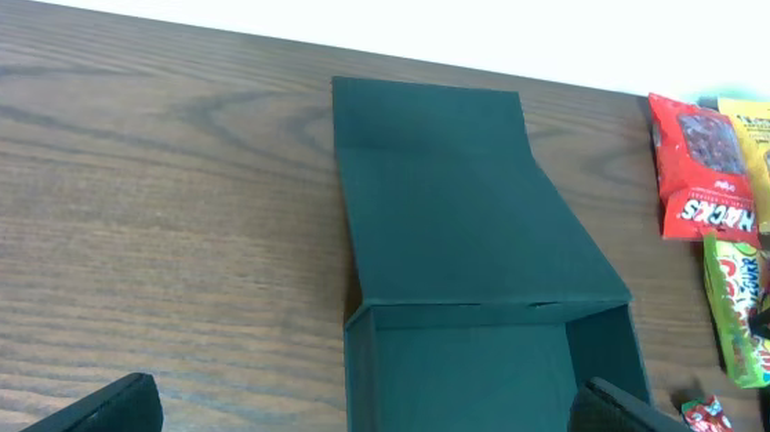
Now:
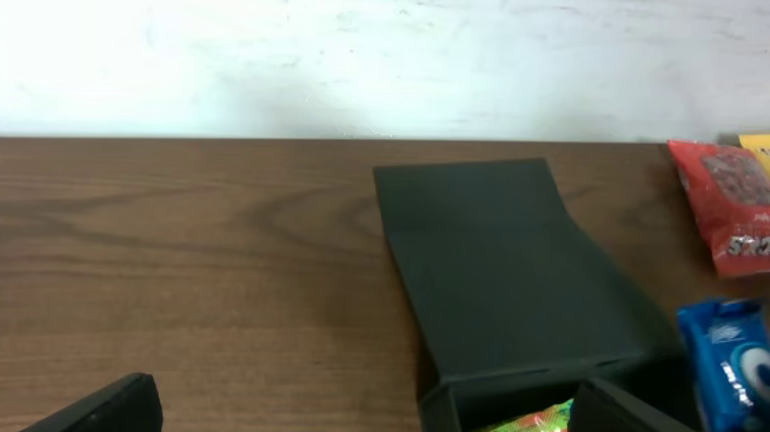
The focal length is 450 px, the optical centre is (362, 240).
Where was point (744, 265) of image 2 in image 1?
[692, 230]
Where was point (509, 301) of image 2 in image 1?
[452, 232]
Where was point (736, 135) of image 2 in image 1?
[715, 98]
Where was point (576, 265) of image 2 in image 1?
[528, 206]
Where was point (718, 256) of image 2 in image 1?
[670, 217]
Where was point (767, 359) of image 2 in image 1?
moved
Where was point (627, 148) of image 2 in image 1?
[604, 95]
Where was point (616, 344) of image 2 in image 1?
[551, 287]
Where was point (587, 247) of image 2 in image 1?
[543, 190]
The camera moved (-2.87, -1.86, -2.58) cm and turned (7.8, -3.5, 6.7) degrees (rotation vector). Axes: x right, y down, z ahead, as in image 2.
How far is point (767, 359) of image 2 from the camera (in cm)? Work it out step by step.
Same point in image 1: it moved, so can't triangulate
Depth by eye ≈ 26.0 cm
